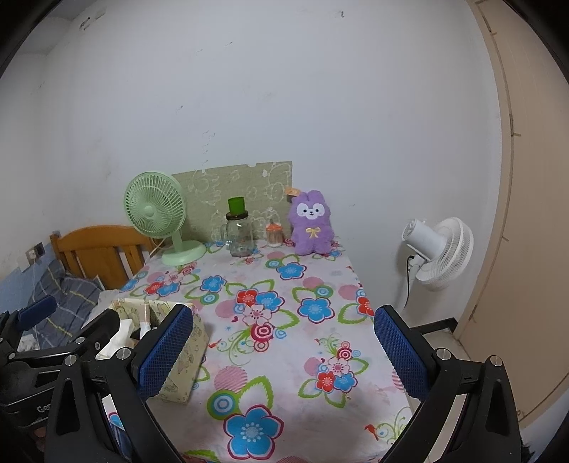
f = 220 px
The spot at (264, 401) sits 27.0 cm from the camera.
Of the two, the purple plush bunny at (312, 222) and the pale yellow fabric storage box at (191, 357), the one nearest the camera is the pale yellow fabric storage box.
Weighing the spot at (375, 218) against the spot at (445, 236) for camera distance, the nearer is the spot at (445, 236).
The spot at (418, 194) has a depth from the camera of 75.4 cm.
Of the spot at (121, 337) and the spot at (459, 182), the one nearer the lens is the spot at (121, 337).
Measured from the camera, the spot at (222, 276) is 60.9 cm away.
